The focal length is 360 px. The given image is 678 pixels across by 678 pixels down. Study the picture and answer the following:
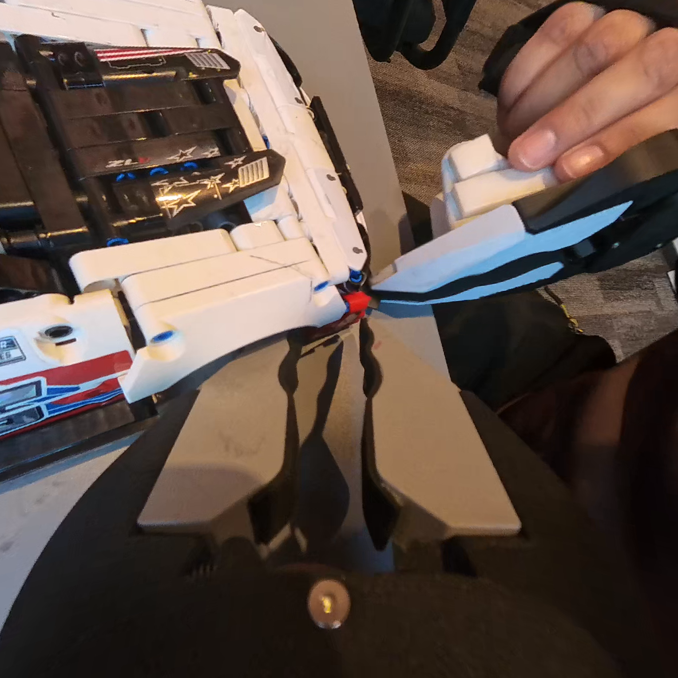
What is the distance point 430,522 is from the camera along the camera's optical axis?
0.207 ft

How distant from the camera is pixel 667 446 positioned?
0.724ft

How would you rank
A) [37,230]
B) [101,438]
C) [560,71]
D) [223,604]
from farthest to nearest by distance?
[560,71] > [101,438] > [37,230] > [223,604]

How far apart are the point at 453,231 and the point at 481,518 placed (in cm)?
11.5

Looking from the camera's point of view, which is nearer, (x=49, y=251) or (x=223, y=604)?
(x=223, y=604)

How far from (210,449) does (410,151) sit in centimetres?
142.3

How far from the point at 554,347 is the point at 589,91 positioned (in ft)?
0.921

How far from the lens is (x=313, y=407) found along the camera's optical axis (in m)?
0.148

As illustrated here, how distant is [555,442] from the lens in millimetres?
292

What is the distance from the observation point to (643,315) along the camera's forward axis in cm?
164.9

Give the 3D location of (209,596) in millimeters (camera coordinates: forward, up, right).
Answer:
(48, -36, -18)

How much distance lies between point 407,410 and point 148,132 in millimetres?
96

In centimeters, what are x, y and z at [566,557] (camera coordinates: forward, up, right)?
(5.8, -3.6, 3.7)

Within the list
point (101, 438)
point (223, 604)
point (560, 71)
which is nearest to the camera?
point (223, 604)

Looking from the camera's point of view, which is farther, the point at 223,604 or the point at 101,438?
the point at 101,438

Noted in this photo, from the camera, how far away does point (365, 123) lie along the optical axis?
21.2 centimetres

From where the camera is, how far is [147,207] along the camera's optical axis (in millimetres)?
87

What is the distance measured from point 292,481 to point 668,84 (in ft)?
0.608

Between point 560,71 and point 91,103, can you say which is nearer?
point 91,103

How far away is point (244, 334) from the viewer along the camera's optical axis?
0.101m

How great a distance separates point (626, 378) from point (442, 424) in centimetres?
28.0

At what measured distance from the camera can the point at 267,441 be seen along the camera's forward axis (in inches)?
3.09

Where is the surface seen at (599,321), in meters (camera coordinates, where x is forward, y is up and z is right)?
(1.486, 0.063, 1.055)
